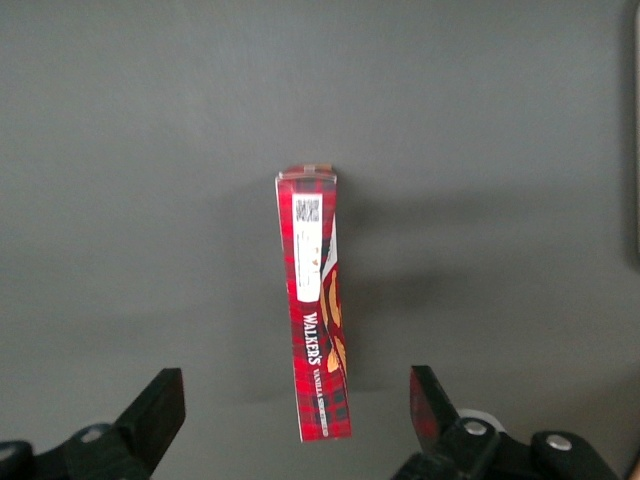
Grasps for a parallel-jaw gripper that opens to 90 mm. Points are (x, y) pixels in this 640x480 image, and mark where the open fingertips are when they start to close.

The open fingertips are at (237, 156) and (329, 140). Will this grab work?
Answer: No

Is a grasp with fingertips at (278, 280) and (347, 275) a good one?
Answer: Yes

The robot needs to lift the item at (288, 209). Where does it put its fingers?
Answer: [[279, 313], [345, 309]]

